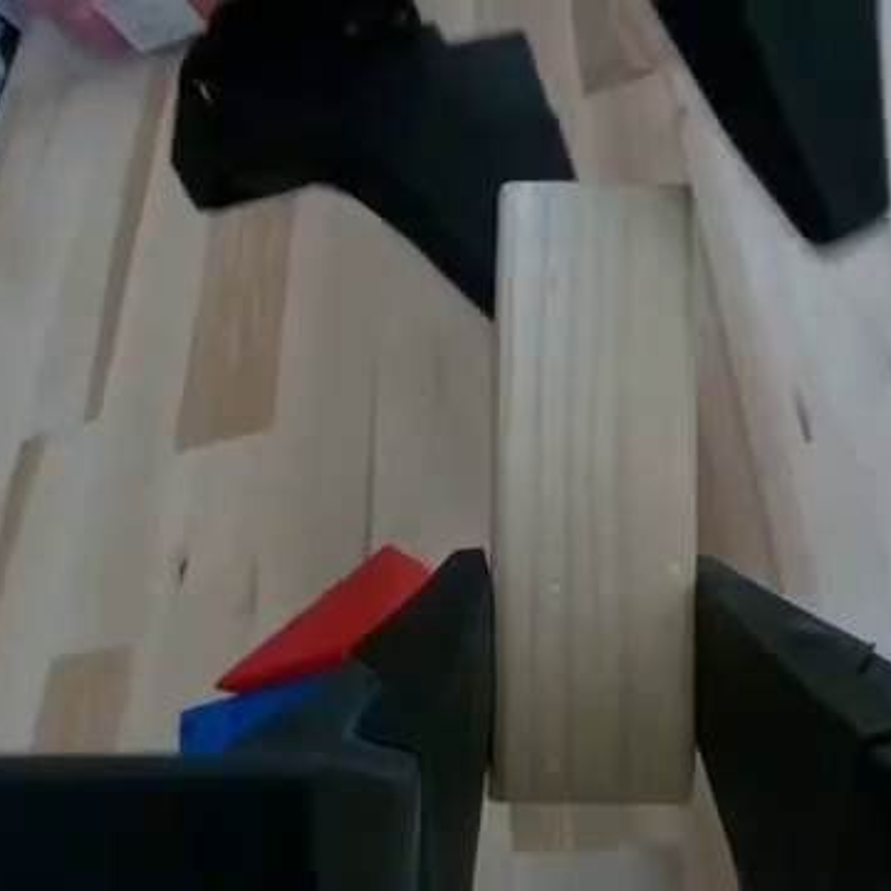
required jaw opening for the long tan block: 2.4 cm.
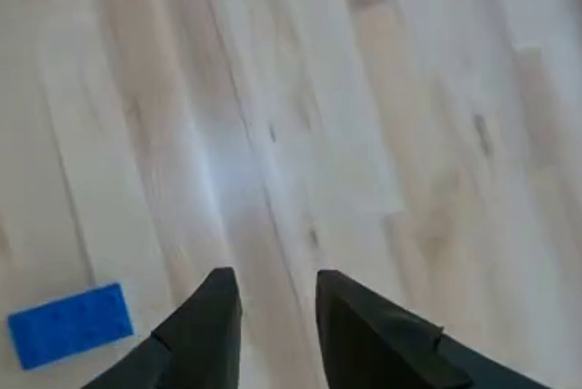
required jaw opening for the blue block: 3.3 cm.
